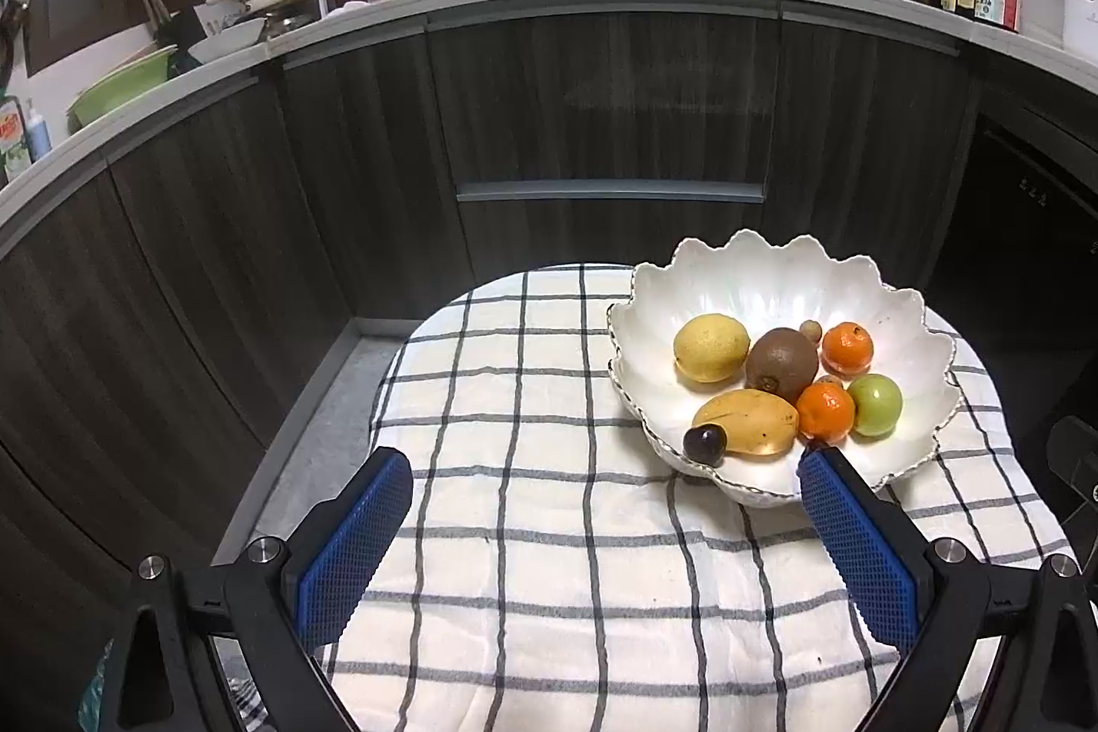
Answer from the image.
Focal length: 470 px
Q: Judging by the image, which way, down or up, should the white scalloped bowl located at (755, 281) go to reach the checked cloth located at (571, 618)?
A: down
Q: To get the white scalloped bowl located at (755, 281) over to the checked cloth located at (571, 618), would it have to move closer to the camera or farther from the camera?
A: closer
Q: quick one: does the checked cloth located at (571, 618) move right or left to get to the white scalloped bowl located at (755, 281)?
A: right
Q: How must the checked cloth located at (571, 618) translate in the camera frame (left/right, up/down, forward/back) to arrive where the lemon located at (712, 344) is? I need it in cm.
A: 10.1 to the right, then 16.3 up, then 10.6 forward
